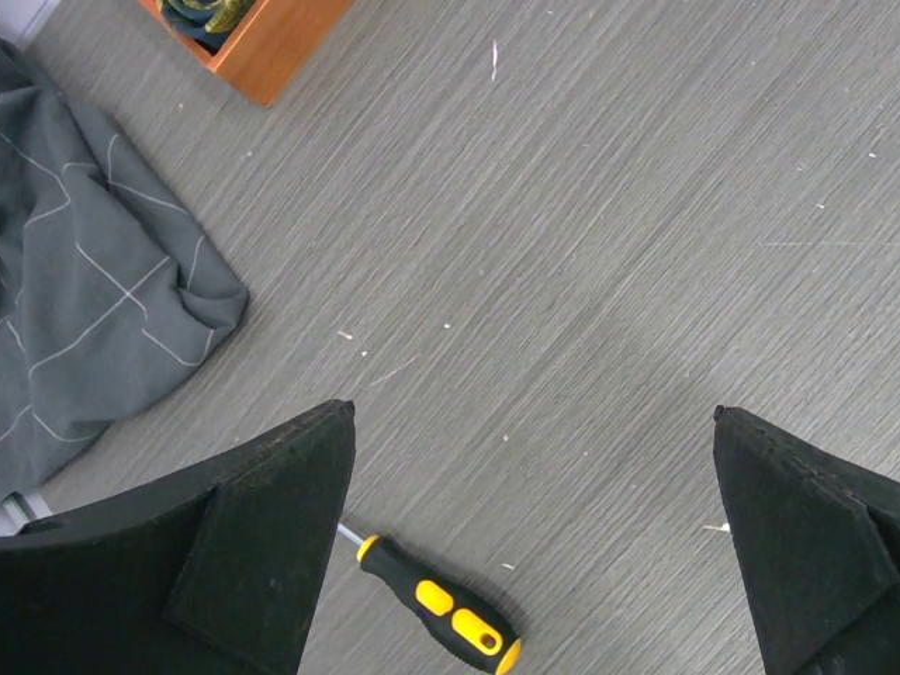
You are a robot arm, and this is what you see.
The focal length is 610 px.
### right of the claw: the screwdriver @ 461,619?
no

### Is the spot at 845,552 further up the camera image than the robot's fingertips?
no

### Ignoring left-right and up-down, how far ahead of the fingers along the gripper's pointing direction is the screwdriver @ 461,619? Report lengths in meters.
0.007 meters

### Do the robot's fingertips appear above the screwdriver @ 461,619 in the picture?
yes

